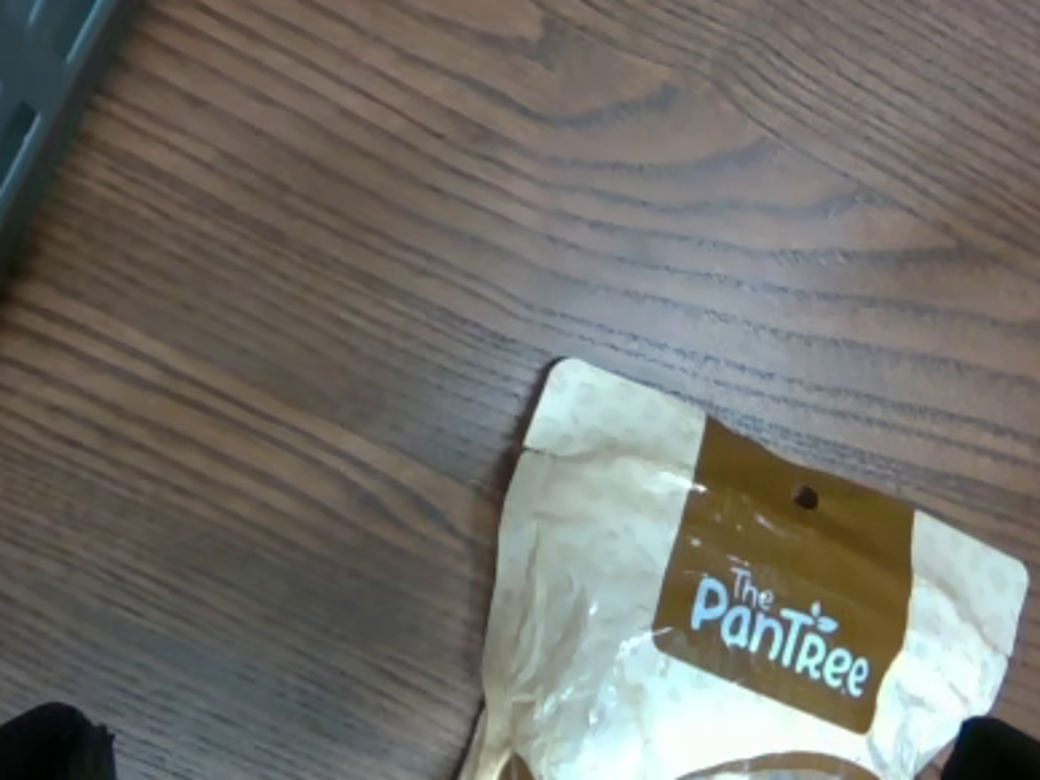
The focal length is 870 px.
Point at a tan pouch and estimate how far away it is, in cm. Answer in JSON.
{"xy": [754, 625], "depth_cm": 21.6}
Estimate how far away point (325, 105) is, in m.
0.225
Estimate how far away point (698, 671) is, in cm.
21.2
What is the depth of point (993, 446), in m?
0.250
